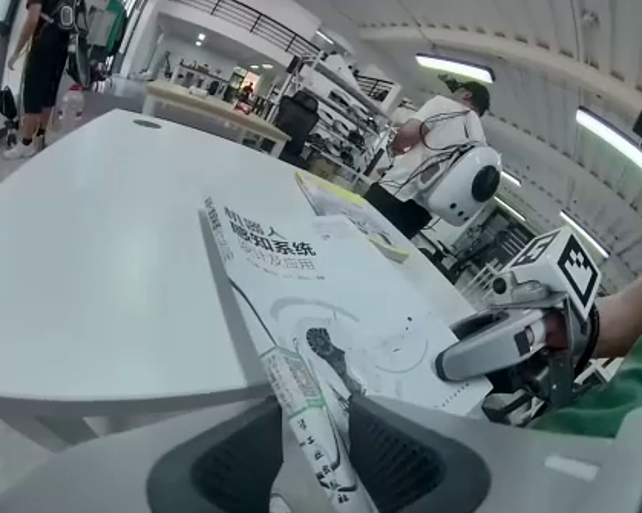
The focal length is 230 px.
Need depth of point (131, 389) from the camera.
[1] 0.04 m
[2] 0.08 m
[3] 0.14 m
2
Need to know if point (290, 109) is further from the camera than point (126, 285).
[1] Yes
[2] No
1
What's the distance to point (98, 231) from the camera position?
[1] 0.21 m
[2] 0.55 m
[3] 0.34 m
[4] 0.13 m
4
